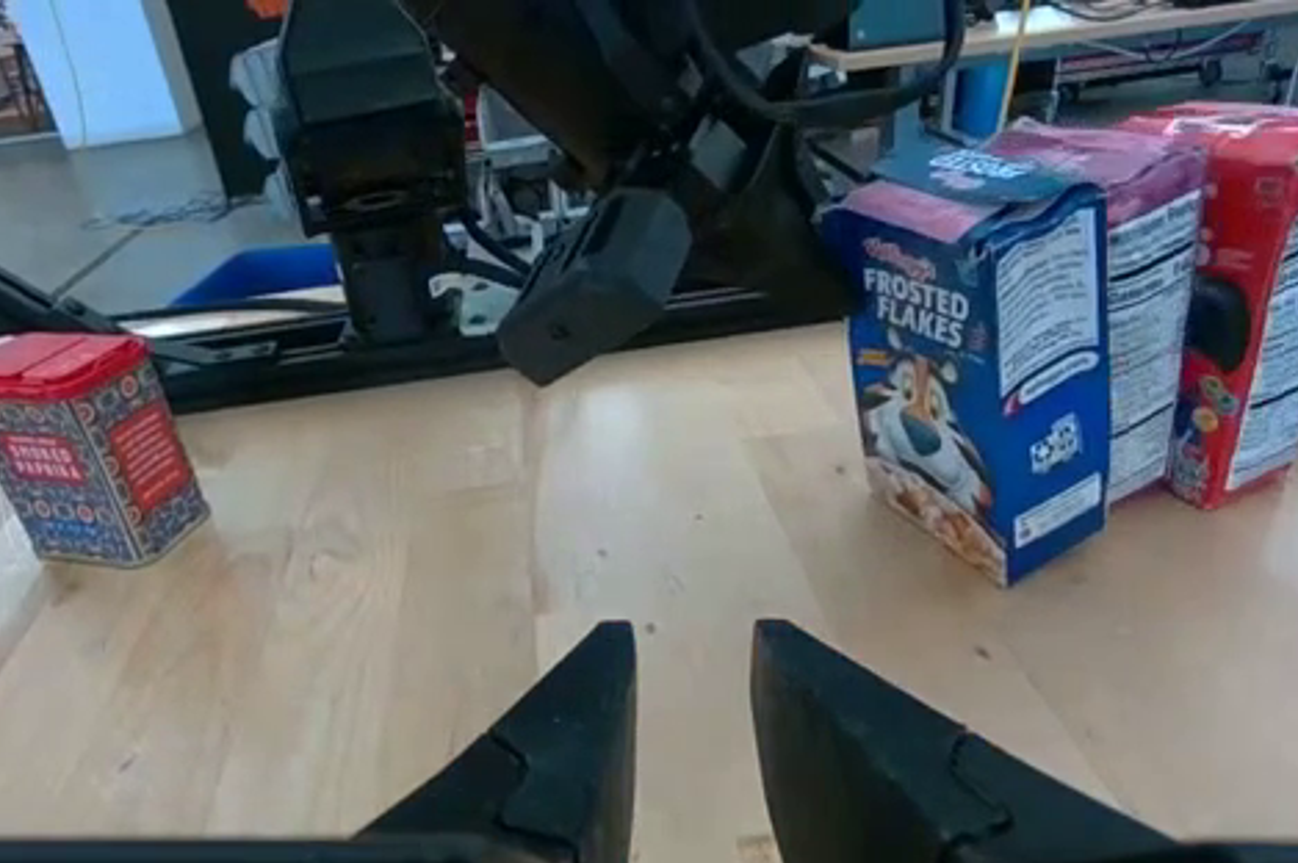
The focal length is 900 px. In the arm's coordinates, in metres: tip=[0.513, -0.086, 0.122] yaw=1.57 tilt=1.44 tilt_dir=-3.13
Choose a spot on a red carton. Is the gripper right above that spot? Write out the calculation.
Red carton: pixel (1263, 277)
Where the gripper would land: below the picture
Error right in the picture ≈ 0.187 m
Error up in the picture ≈ 0.178 m
Picture right, in the arm's axes = (cos(yaw), sin(yaw)) = (cos(1.57), sin(1.57)) = (0.001, 1.000)
Picture up, in the arm's axes = (-sin(yaw), cos(yaw)) = (-1.000, 0.001)
Move = error right × picture right + error up × picture up = 0.187 × (0.001, 1.000) + 0.178 × (-1.000, 0.001) = (-0.178, 0.187) m
Target = tip + move = (0.513, -0.086) + (-0.178, 0.187) = (0.335, 0.101) m
Length of the move = √((-0.178)² + 0.187²) = 0.258 m
Lined up (within 0.02 m)? 0.258 ≥ 0.02, so no
